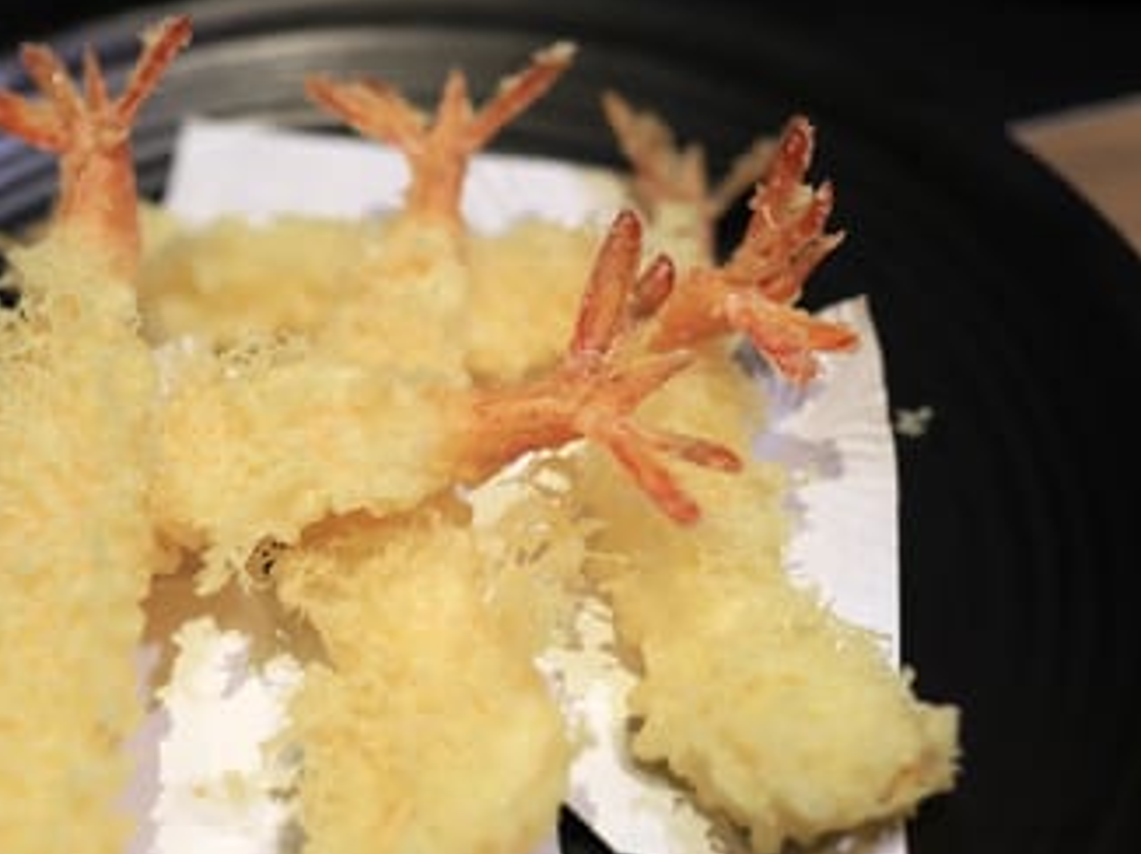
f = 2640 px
Prompt: dist the orange shrimp tail at pixel column 600, row 386 to the fried shrimp at pixel column 15, row 575?
Response: 8.4 centimeters

Prompt: what depth is the spot at pixel column 1023, row 292 at
Response: 39.7 centimeters

Prompt: Tell me the distance from the camera to the orange shrimp tail at pixel column 600, row 386.
Response: 36.2 centimeters

Prompt: closest to cam between the spot at pixel column 628, row 551 and the spot at pixel column 274, row 29?
Response: the spot at pixel column 628, row 551

Prompt: camera to the fried shrimp at pixel column 15, row 575 distance pls
Response: 36.1 centimeters

Prompt: What distance is the spot at pixel column 474, row 652 from the camera at?
Response: 35.6 centimeters

